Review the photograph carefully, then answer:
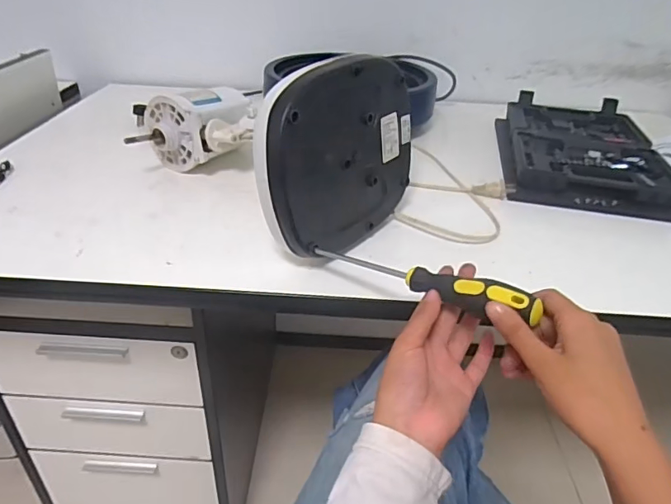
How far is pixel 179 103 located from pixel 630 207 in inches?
23.83

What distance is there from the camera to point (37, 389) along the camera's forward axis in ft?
2.284

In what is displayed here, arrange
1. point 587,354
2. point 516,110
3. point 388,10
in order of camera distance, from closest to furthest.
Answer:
point 587,354 → point 516,110 → point 388,10

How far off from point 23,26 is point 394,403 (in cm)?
169.7

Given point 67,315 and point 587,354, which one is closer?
point 587,354

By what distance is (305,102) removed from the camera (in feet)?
1.409

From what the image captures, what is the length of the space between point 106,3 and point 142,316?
0.746 m

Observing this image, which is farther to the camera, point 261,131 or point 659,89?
point 659,89

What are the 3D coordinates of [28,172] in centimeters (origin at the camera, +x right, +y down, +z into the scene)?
(-42.0, -10.9, 66.2)

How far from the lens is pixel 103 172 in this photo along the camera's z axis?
2.208ft

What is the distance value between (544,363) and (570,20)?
921mm

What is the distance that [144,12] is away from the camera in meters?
1.039

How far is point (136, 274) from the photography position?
19.17 inches

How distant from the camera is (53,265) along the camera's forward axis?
0.492 meters

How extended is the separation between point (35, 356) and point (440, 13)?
0.945 m

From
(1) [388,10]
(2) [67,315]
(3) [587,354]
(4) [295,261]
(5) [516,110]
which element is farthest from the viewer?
(1) [388,10]

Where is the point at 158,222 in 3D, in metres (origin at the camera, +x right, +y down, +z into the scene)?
(-0.208, -0.034, 0.572)

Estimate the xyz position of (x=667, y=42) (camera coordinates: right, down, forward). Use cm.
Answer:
(65.7, -41.5, 98.2)

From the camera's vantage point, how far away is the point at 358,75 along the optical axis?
481mm

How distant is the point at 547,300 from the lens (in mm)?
360

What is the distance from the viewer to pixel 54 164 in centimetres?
68.7

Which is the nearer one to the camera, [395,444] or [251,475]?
[395,444]

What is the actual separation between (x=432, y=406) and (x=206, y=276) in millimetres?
263
